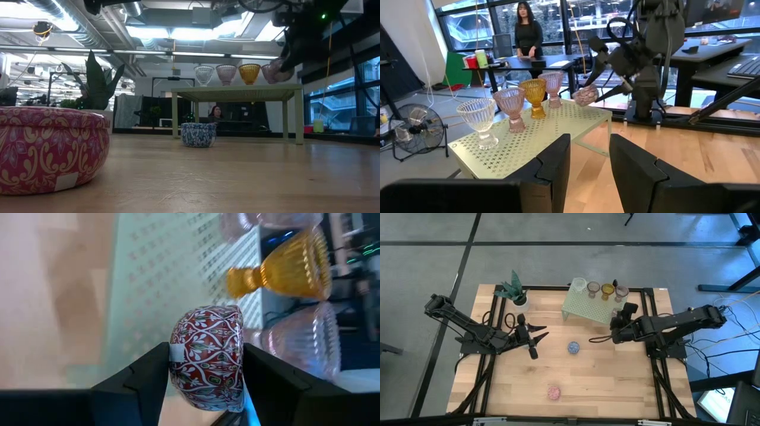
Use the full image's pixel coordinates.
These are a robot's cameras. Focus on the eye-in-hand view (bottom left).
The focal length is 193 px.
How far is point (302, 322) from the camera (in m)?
0.171
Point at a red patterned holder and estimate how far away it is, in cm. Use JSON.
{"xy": [208, 355], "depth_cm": 9.1}
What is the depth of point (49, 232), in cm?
22.0
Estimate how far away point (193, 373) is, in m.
0.092
